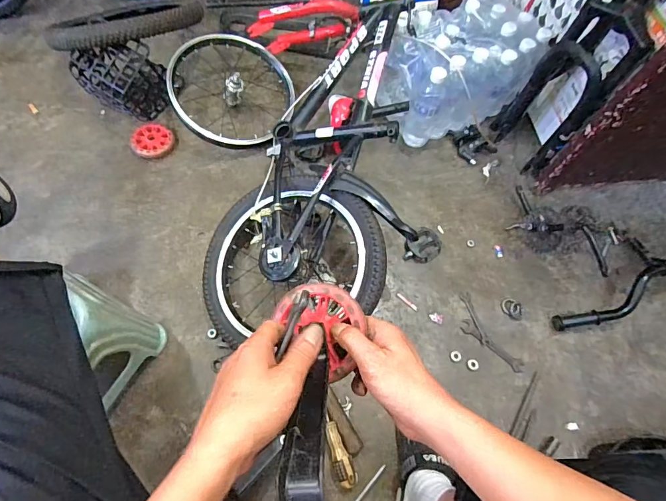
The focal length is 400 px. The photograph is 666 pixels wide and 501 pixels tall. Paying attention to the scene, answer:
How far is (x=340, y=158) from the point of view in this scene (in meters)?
0.809

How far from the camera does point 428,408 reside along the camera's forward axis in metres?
0.354

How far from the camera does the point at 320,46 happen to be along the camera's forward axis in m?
1.054

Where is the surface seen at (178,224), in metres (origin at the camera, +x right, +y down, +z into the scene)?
(-0.363, -0.060, 0.930)

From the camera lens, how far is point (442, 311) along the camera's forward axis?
893mm

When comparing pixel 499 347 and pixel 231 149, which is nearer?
pixel 499 347

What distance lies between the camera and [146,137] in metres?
0.982

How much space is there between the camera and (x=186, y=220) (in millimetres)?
935

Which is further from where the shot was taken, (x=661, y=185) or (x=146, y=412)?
(x=661, y=185)

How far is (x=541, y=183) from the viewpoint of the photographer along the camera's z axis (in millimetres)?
979

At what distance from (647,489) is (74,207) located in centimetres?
129.3

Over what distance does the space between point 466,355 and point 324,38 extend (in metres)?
0.825

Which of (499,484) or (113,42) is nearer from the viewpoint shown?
(499,484)

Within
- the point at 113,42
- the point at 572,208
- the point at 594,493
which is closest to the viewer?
the point at 594,493

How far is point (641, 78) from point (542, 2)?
1.325 ft

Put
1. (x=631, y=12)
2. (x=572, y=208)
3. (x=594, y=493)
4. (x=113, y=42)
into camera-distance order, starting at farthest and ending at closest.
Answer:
(x=572, y=208), (x=113, y=42), (x=631, y=12), (x=594, y=493)

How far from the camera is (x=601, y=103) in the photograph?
80.9cm

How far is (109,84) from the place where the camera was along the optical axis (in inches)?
37.71

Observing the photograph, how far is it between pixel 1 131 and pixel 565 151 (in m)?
1.348

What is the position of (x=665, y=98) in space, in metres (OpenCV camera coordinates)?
(0.607, -0.280, 0.766)

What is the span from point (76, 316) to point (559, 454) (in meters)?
0.896

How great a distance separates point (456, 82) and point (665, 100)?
380 millimetres

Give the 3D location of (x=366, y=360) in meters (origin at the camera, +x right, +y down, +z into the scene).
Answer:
(0.030, 0.101, 0.377)
